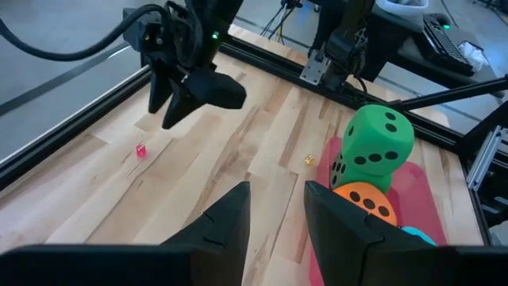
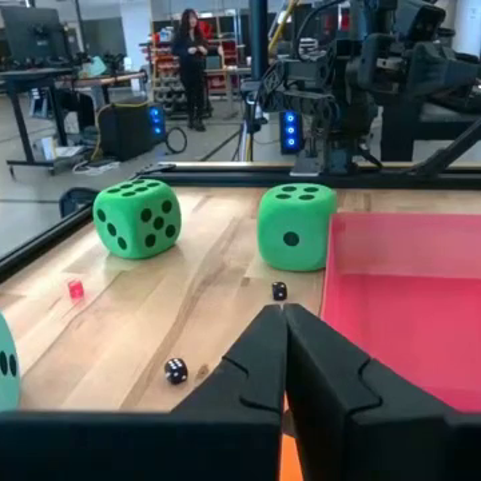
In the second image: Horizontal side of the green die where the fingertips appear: right
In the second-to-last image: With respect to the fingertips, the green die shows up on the right side of the frame.
